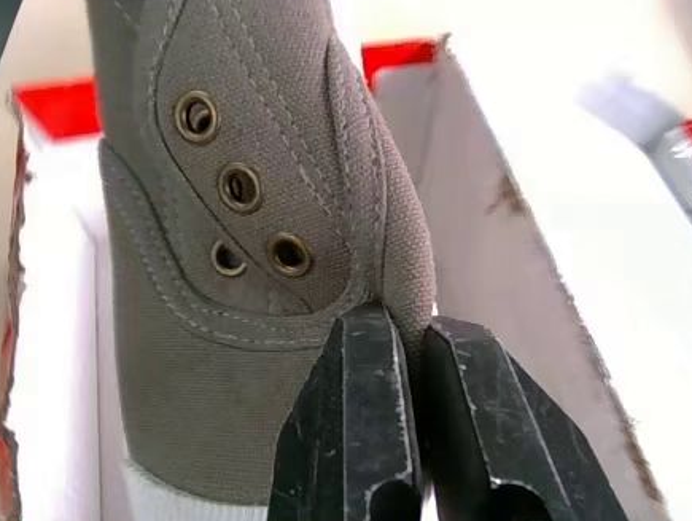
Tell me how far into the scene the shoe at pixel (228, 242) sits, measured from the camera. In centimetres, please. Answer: 11.1 centimetres.
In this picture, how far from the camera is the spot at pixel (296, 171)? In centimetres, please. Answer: 10.4 centimetres.
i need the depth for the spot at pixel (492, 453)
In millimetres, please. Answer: 62 millimetres.
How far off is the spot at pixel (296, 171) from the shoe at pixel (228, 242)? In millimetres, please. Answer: 18 millimetres.
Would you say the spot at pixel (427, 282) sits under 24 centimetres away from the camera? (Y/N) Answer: Y.
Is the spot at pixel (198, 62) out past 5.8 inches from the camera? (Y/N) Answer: N.
